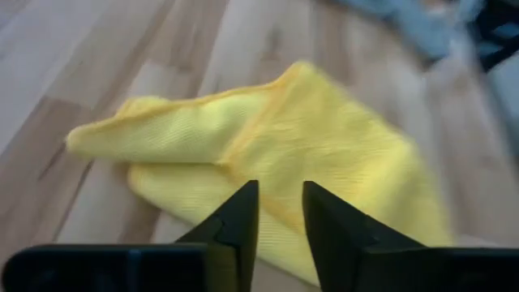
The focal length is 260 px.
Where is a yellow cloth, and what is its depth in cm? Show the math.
Pixel: (281, 133)
Opposite edges: (155, 96), (451, 243)
Span in the image = √((451 - 155)² + (243 - 96)²) = 330 px
Real span ≈ 23.2 cm
Depth = focal length × real span / span in the image = 260 × 23.2 / 330 = 18.3 cm
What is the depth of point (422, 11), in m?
0.316
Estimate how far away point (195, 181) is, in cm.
16.0
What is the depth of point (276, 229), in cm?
16.0
